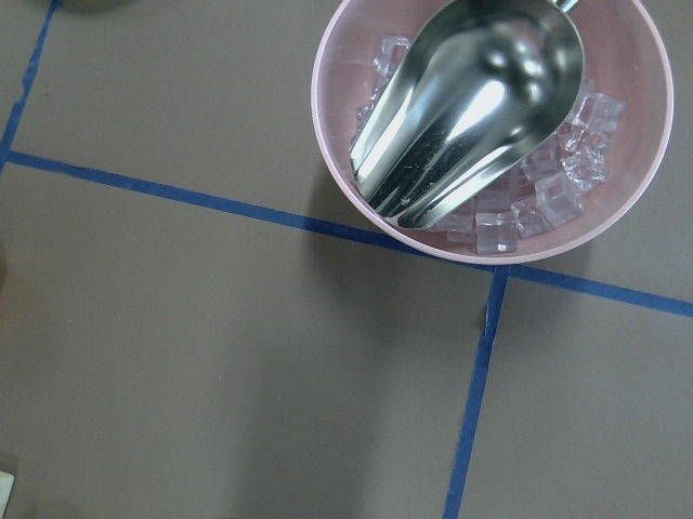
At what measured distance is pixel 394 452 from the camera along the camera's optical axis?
13.64 inches

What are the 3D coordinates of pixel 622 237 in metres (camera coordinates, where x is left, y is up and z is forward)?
(-0.196, 0.015, 0.357)

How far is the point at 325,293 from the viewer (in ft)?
1.202

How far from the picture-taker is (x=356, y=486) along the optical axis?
34.5cm

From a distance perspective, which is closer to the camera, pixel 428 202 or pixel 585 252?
pixel 428 202

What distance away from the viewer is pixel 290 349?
0.362 meters

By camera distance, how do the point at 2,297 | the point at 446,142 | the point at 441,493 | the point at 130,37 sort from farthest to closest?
the point at 130,37, the point at 2,297, the point at 441,493, the point at 446,142

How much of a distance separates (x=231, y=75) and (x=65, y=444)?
1.001 feet

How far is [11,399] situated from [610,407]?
43.0 centimetres

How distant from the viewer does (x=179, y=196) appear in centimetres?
38.5

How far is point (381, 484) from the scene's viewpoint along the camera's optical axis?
1.128 feet

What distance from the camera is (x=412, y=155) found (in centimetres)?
30.5

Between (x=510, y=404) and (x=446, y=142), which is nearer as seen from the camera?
(x=446, y=142)

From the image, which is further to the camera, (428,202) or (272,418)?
(272,418)

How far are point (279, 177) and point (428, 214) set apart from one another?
13.2 cm

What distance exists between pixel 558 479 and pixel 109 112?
1.409ft

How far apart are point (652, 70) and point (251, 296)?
0.293 m

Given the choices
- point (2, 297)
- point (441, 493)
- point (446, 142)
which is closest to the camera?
point (446, 142)

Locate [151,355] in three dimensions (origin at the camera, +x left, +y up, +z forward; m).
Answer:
(0.145, -0.072, 0.368)

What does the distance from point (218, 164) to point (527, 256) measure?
0.787 ft

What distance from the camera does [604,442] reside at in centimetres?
33.8

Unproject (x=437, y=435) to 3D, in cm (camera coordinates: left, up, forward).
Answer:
(-6.2, -12.3, 34.6)

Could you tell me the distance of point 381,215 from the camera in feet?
1.028
